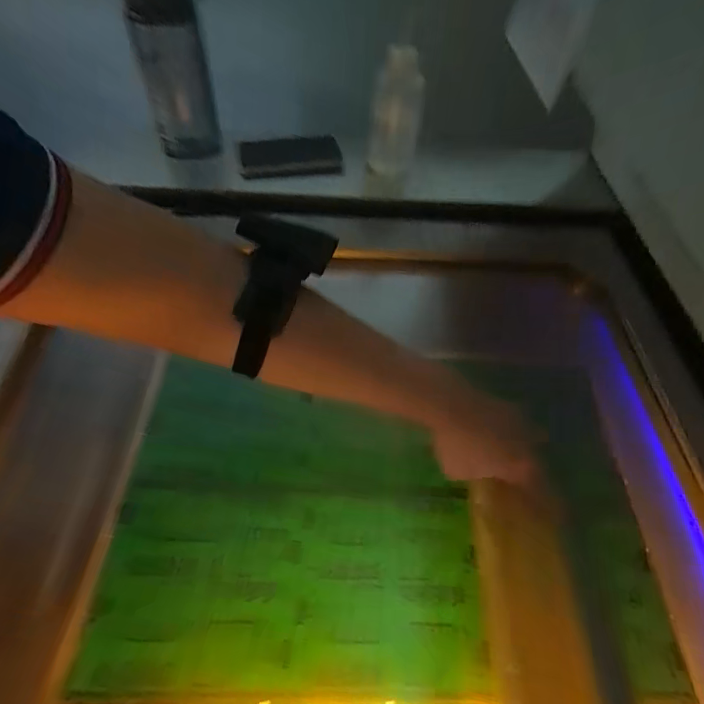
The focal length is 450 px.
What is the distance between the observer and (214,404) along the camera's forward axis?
19.80 inches

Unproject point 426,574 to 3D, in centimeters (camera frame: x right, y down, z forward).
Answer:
(6.8, 20.4, 41.8)

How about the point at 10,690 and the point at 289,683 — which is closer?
the point at 289,683

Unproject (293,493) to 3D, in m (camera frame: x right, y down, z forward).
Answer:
(-0.059, 0.143, 0.461)

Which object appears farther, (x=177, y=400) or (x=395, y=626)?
(x=177, y=400)

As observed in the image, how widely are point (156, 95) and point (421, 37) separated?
0.35 meters

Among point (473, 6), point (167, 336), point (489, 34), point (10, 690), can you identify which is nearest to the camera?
point (167, 336)

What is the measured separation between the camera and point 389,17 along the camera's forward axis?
0.48 m

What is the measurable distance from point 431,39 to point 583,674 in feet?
2.12

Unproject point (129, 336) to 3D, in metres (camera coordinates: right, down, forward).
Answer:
(-0.150, -0.011, 0.304)

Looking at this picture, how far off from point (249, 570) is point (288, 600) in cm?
4.4

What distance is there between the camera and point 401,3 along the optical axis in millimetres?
440

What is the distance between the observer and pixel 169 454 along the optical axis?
463 millimetres

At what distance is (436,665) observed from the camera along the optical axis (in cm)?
38.2

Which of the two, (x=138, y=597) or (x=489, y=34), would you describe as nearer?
(x=138, y=597)

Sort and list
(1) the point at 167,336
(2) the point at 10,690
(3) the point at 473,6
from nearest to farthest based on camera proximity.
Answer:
1. (1) the point at 167,336
2. (3) the point at 473,6
3. (2) the point at 10,690

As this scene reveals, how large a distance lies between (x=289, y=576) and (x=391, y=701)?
125mm

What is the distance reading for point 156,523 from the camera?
0.43 m

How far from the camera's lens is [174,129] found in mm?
630

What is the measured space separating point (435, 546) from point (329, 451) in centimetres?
14.2

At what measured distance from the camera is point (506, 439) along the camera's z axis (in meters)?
0.45

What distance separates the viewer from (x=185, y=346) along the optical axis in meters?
0.32

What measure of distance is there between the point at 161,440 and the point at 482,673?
0.36 metres
